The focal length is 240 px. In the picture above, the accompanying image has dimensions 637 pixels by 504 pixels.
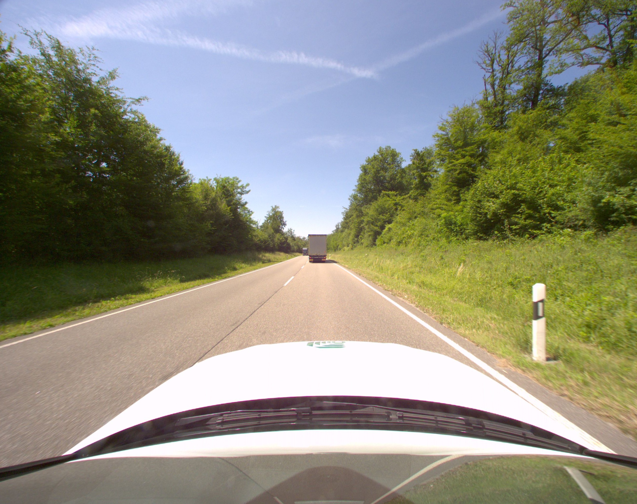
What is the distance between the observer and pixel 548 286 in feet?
22.4

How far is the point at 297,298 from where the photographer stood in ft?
26.0

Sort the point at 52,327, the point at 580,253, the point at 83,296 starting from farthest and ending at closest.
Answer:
the point at 83,296, the point at 580,253, the point at 52,327

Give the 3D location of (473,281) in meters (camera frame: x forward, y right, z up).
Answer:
(8.62, 5.46, -1.11)

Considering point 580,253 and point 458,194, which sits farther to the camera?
point 458,194

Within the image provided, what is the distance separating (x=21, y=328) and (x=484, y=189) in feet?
61.2

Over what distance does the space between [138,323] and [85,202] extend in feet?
40.4

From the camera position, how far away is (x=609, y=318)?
3.90 m

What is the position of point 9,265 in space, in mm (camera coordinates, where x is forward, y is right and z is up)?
(9918, -13058, -607)

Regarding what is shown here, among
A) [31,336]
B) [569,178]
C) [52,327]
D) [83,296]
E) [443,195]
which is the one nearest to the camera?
[31,336]

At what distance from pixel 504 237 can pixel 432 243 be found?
803cm

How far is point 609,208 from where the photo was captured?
7924mm

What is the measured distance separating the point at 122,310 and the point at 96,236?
11.0m

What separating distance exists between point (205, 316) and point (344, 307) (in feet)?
11.7

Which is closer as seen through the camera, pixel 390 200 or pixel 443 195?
pixel 443 195

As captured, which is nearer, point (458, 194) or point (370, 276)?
point (370, 276)

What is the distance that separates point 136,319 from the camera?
18.7 ft

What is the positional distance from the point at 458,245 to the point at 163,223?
21.1 m

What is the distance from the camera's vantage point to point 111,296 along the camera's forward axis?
30.0 ft

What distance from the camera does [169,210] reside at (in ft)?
57.0

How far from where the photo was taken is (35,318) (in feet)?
20.2

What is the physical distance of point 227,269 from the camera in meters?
21.2

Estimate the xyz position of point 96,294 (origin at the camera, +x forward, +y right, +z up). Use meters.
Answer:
(8.34, -7.92, -1.53)
